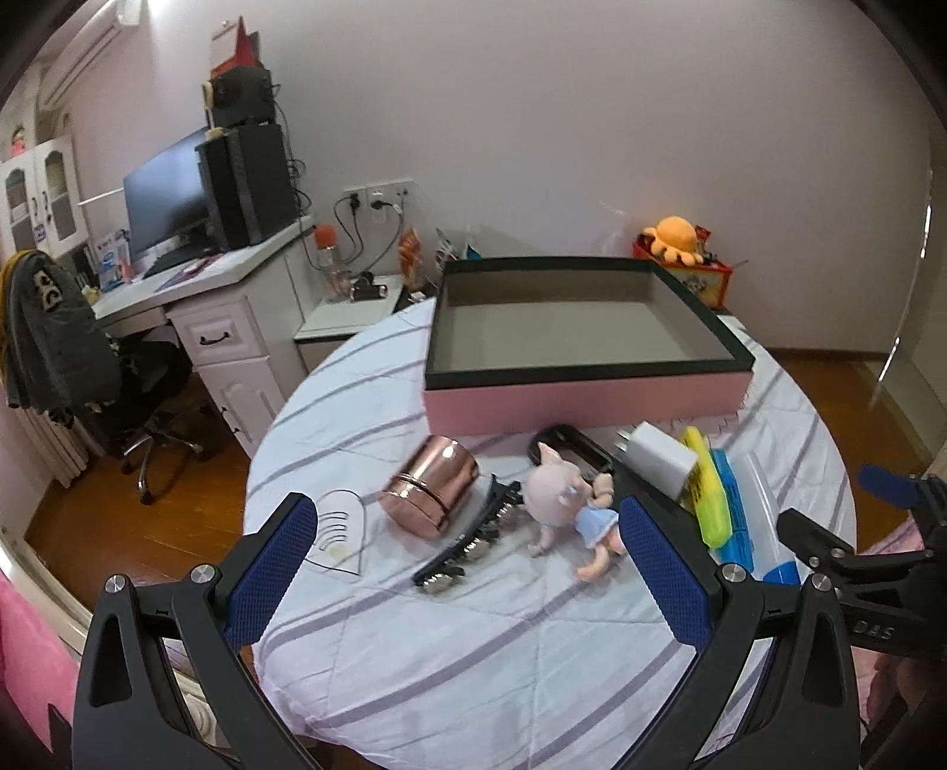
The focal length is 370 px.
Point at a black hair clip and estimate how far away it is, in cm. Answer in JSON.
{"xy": [470, 540], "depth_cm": 20.0}
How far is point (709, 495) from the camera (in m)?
0.186
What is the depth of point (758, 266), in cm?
112.9
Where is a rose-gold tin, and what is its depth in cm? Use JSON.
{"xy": [428, 496], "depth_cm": 20.1}
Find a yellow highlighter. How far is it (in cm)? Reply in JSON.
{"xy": [706, 498], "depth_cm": 18.7}
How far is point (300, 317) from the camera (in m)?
1.060
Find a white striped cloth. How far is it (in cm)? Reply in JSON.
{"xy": [473, 650], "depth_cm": 15.5}
